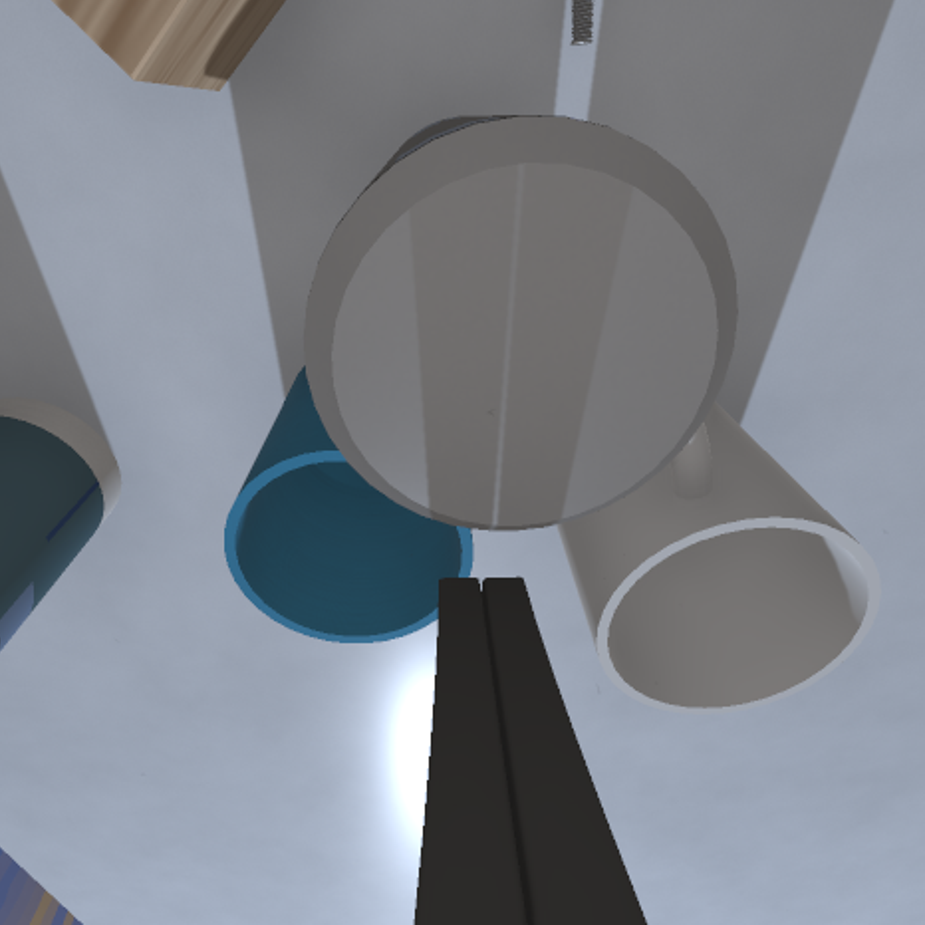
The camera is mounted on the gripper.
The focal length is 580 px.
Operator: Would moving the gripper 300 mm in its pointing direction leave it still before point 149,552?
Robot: no
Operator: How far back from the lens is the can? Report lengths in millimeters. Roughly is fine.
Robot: about 65 mm
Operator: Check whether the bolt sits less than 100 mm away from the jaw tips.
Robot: no
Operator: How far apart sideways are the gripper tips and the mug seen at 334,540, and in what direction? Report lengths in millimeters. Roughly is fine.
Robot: left: 40 mm
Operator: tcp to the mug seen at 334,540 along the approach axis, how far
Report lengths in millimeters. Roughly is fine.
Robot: about 84 mm
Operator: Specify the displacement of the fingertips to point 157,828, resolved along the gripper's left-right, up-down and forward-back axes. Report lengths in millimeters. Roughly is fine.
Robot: left: 179 mm, down: 320 mm, forward: 126 mm
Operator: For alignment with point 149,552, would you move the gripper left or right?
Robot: left
